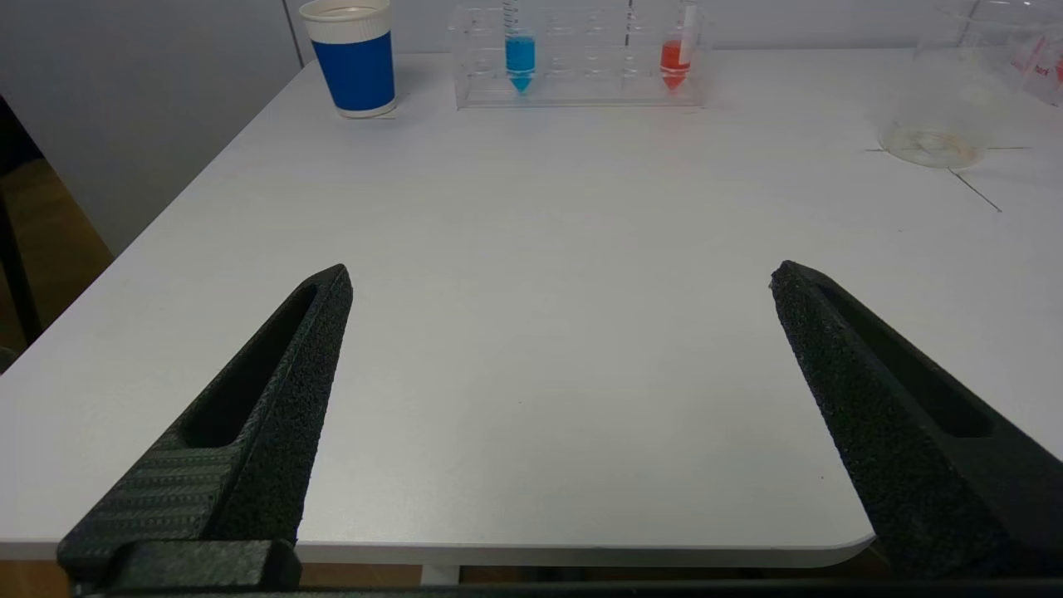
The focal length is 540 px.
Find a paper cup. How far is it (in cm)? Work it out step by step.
Pixel: (360, 80)
Opposite edges: (318, 60), (392, 55)
Size in the image = √((392 - 318)² + (60 - 55)²) = 74 px
True size ≈ 6.5 cm
Depth = focal length · true size / size in the image = 540 · 6.5 / 74 = 47.4 cm
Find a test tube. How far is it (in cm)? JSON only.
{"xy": [518, 36], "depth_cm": 49.6}
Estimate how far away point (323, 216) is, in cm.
38.1
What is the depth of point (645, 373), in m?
0.267
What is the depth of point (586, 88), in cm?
53.1
